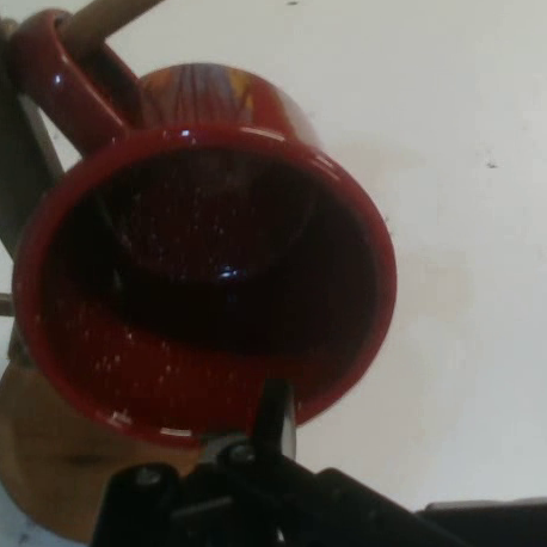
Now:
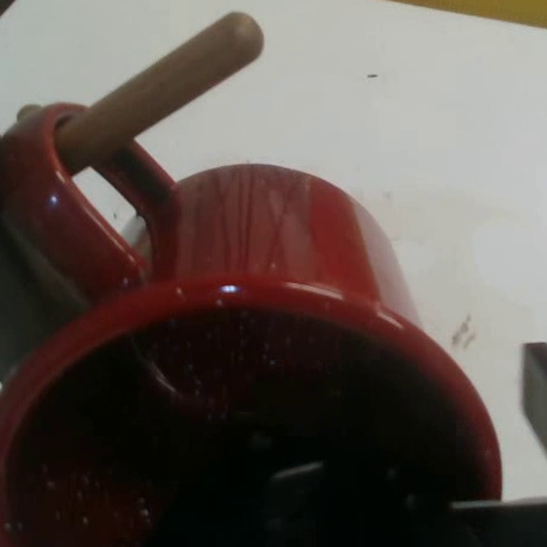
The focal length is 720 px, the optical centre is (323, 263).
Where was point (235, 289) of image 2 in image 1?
[204, 132]
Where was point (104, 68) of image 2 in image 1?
[33, 1]
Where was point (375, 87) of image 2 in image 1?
[295, 17]
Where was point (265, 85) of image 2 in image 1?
[192, 15]
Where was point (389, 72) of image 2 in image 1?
[309, 2]
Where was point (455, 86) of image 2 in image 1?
[370, 15]
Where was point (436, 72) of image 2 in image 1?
[352, 1]
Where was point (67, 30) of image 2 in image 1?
out of view
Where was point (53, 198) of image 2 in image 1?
[57, 79]
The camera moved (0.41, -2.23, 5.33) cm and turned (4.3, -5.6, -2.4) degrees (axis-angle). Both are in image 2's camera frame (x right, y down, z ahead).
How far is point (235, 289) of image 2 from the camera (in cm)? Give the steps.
Match in image 1: (204, 132)
Lens distortion: small
Without the rotation = (204, 132) rotated by (-4.3, 5.6, 2.4) degrees = (281, 185)
Shift in y = 185 - 289 = -104 px
Pixels from centre = 185 - 263 = -78 px
Depth = (focal length × move down - pixels from centre × move ahead) / shift = (720 × (-2.23) - (-78) × 5.33) / (-104) = (-1605.6 - (-415.74)) / (-104) = -1189.86 / (-104) = 11.4 cm
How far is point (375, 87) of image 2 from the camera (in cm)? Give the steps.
Match in image 1: (295, 17)
Lens distortion: small
Without the rotation = (295, 17) rotated by (-4.3, 5.6, 2.4) degrees = (374, 76)
Shift in y = 76 - 87 = -11 px
Pixels from centre = 76 - 263 = -187 px
Depth = (focal length × move down - pixels from centre × move ahead) / shift = (720 × (-2.23) - (-187) × 5.33) / (-11) = (-1605.6 - (-996.71)) / (-11) = -608.89 / (-11) = 55.4 cm
